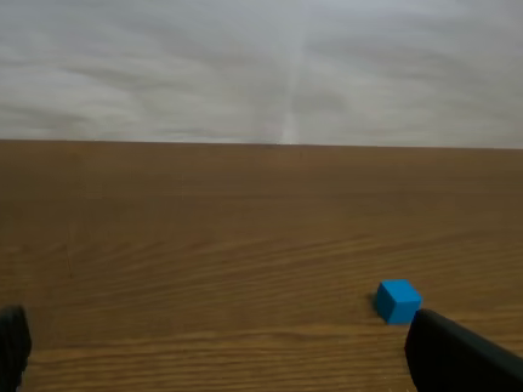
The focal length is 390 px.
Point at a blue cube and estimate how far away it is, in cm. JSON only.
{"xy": [398, 300], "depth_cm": 33.2}
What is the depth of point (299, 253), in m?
0.420
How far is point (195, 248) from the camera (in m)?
0.409
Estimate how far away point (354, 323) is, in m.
0.338
